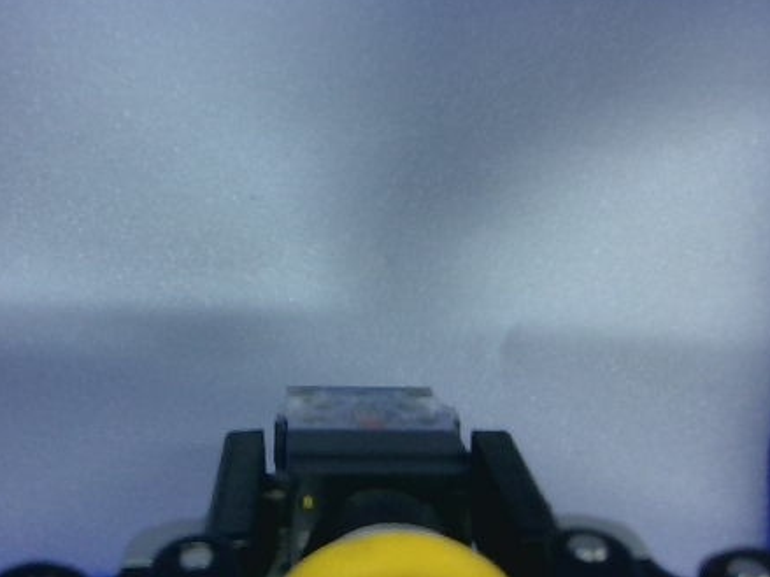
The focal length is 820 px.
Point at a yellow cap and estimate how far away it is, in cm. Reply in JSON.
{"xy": [392, 567], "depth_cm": 11.8}
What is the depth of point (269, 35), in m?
0.232
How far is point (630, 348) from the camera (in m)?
0.246
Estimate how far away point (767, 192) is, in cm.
24.2
